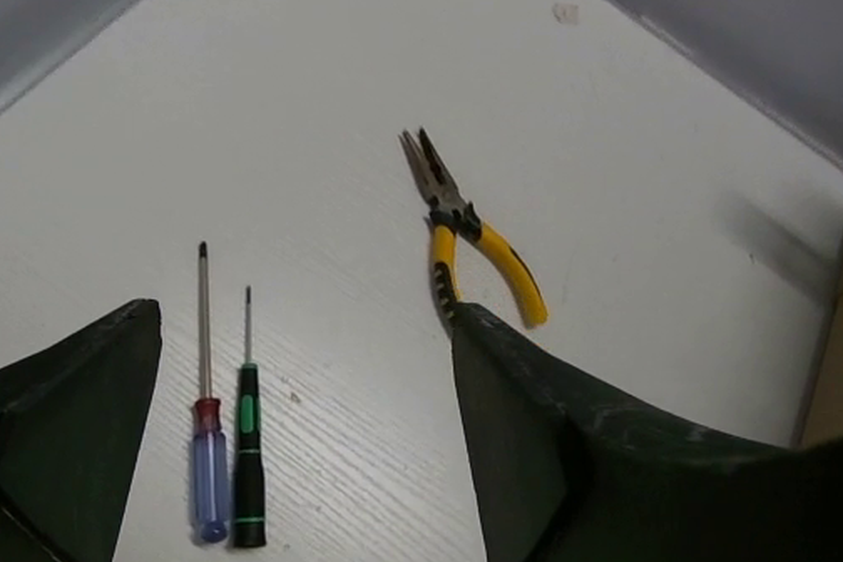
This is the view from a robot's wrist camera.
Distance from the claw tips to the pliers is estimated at 32.3 cm.
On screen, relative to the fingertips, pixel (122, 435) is lower.
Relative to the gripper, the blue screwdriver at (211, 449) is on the left.
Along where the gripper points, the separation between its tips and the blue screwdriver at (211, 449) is 5.3 cm.
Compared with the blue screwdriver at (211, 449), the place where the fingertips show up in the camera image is higher.
